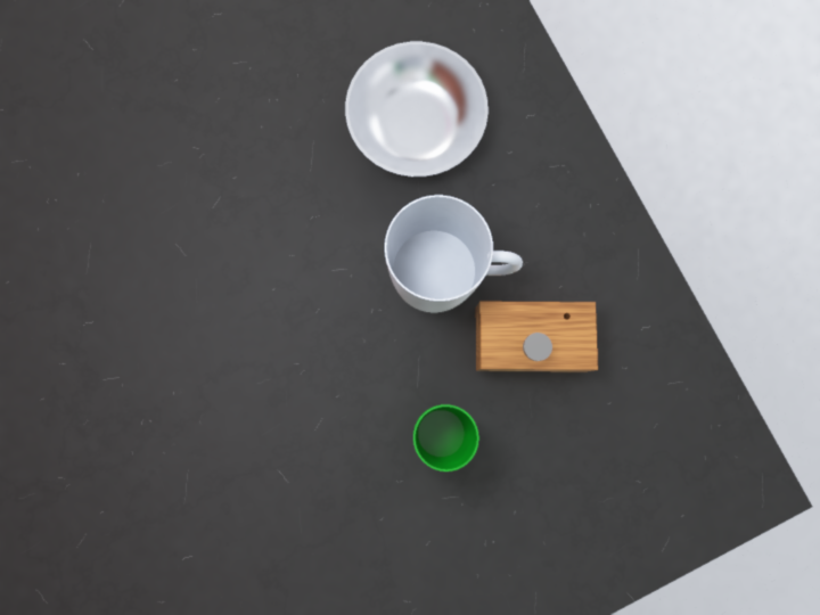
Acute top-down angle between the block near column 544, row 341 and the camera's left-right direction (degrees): 1
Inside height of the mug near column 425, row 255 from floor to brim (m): 0.101
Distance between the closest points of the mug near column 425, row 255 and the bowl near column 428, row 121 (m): 0.043
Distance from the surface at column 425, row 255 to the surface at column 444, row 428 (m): 0.177
